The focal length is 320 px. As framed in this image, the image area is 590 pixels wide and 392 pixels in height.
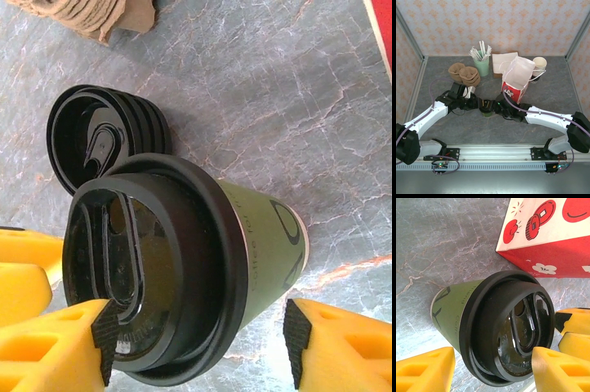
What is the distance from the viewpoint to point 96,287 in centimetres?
12.8

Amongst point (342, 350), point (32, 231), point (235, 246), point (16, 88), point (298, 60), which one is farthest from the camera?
point (16, 88)

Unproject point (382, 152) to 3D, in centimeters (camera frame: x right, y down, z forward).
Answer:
(10.1, -2.4, 17.0)

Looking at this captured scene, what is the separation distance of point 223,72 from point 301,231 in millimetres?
131

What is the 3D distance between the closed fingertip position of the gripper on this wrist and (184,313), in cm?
0.5

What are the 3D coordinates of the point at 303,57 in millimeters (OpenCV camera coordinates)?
(68, -88, 199)

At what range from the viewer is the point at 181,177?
0.115 meters

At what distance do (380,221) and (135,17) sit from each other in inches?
9.13

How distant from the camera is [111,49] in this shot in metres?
0.324

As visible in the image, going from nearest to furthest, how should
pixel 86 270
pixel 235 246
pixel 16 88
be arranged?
pixel 235 246 < pixel 86 270 < pixel 16 88

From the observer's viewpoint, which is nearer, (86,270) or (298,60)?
(86,270)

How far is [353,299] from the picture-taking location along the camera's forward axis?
0.580 feet

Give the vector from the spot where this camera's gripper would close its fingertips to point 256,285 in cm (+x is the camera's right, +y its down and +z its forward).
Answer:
(2.1, -0.2, 2.3)

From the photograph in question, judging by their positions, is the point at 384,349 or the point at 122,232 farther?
the point at 122,232

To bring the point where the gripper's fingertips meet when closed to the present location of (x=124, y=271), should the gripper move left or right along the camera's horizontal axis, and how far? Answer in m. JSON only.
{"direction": "left", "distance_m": 0.028}

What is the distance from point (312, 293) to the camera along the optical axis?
19.1 centimetres

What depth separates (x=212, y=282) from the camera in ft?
0.332

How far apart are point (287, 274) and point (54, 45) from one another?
40.0 cm

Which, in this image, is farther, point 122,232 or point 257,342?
point 257,342

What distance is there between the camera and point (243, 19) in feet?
0.747

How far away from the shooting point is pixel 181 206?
104mm

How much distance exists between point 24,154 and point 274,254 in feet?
1.367

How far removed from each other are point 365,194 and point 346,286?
0.173 ft

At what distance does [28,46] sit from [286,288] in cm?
47.5

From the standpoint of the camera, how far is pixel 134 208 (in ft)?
0.365

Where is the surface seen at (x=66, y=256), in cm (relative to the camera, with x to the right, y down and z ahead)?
(-5.5, 2.6, 13.5)

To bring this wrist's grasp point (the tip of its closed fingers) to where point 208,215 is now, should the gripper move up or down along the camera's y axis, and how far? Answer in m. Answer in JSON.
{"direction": "up", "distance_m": 0.028}
